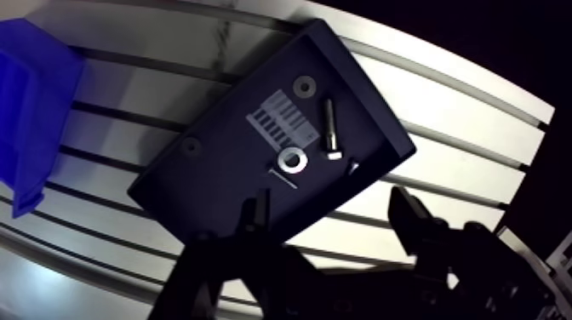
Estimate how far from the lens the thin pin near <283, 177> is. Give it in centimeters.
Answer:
27.3 centimeters
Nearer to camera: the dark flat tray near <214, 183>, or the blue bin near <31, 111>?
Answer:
the blue bin
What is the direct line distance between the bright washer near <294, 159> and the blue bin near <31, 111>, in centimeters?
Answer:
21.1 centimeters
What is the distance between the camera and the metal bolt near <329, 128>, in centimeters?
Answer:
24.6 centimeters
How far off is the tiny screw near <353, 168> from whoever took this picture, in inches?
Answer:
10.5 inches
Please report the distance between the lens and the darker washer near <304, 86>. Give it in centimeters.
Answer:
24.2 centimeters
